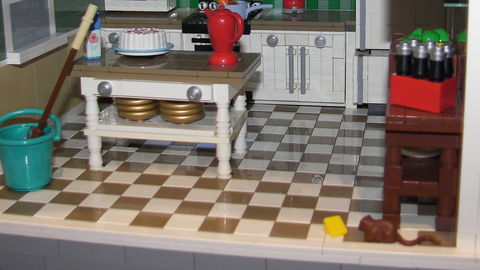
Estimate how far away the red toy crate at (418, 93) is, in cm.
32.5
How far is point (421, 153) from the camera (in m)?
0.339
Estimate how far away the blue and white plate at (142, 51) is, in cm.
41.3
